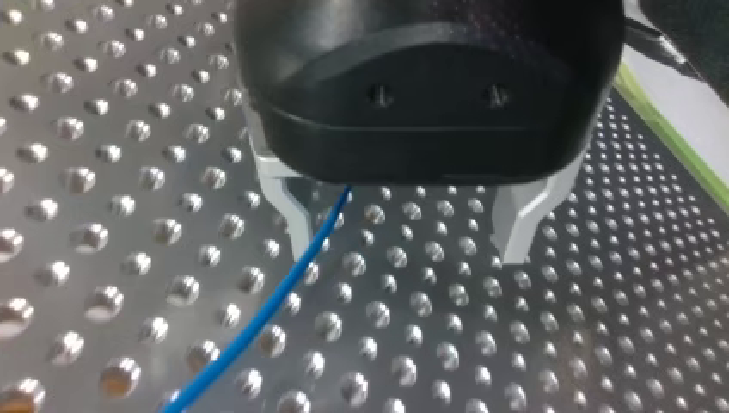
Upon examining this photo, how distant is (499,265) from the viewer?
0.733 feet

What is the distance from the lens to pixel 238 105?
203 mm

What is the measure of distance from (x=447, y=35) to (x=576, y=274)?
0.20 m

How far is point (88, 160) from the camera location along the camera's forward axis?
15.7 centimetres

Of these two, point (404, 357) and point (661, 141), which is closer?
point (404, 357)

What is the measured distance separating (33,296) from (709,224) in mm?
398

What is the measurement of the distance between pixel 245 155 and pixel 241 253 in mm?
43

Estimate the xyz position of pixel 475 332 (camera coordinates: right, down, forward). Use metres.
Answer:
(0.038, 0.040, 0.191)

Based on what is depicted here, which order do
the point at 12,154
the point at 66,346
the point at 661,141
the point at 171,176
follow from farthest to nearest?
the point at 661,141 > the point at 171,176 > the point at 12,154 > the point at 66,346

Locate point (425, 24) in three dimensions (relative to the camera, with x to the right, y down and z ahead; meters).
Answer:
(0.007, -0.026, 0.068)

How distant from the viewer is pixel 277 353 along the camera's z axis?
0.15 metres

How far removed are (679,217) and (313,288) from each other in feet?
0.94

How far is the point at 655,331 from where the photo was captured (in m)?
0.25

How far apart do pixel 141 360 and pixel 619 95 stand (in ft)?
1.42

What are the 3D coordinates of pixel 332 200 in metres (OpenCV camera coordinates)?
(-0.014, -0.008, 0.196)

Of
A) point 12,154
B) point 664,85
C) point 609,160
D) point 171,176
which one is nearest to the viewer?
point 12,154

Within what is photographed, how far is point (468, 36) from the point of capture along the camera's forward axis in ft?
0.23

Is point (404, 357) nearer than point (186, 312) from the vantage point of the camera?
No

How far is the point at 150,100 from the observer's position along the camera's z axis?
183 millimetres

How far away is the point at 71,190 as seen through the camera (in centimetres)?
14.9

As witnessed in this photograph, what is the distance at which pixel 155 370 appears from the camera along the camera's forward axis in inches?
5.14

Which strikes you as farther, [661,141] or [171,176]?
[661,141]

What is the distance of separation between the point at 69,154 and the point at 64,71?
3.6 cm
